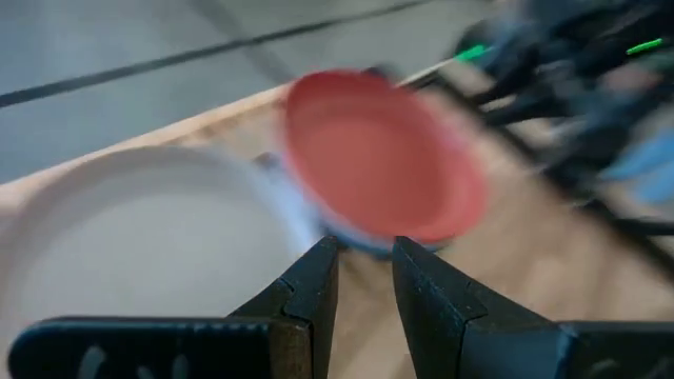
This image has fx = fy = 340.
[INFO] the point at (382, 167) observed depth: 31.4 cm
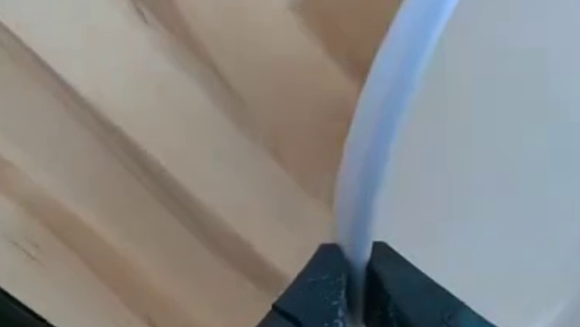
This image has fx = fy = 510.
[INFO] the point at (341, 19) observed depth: 21.8 cm
